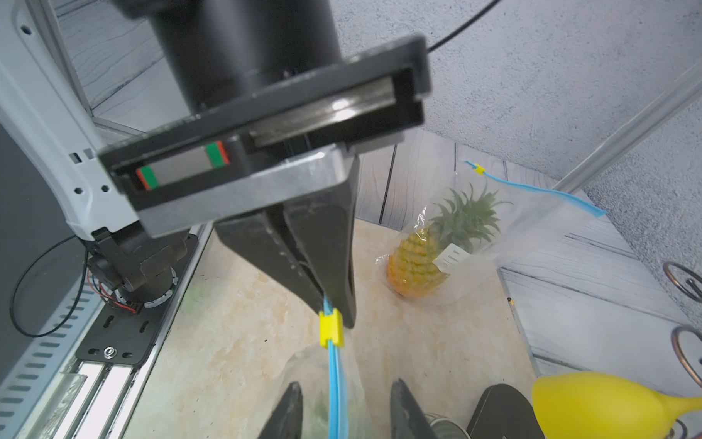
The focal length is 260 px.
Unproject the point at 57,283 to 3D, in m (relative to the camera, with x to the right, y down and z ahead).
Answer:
(-0.391, 0.079, 0.335)

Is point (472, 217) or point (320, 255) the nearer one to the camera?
point (320, 255)

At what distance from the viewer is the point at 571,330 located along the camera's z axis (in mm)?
524

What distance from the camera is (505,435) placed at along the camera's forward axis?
1.330 ft

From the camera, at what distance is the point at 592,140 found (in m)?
0.54

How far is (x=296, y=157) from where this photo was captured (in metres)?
0.08

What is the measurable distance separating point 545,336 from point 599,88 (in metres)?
0.46

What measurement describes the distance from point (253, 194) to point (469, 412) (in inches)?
20.51

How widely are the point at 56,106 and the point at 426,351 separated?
552 mm

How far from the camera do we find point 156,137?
0.250 feet

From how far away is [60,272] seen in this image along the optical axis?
13.50 inches

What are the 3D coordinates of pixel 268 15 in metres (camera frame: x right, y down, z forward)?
(-0.021, -0.049, 0.070)

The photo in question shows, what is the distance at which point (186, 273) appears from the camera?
1.321ft

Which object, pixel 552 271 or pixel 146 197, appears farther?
pixel 552 271

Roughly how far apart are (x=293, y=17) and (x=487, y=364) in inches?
23.58

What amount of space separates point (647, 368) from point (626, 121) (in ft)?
1.35

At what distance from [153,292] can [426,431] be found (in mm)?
397

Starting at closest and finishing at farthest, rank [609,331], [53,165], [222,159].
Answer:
[222,159], [53,165], [609,331]

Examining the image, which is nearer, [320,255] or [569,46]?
[320,255]

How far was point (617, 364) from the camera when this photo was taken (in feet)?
1.47

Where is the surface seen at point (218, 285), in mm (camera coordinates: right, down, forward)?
(-213, 101, 408)

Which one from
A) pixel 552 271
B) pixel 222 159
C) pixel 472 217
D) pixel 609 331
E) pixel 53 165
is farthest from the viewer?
pixel 552 271

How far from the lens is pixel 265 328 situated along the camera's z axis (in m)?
0.39
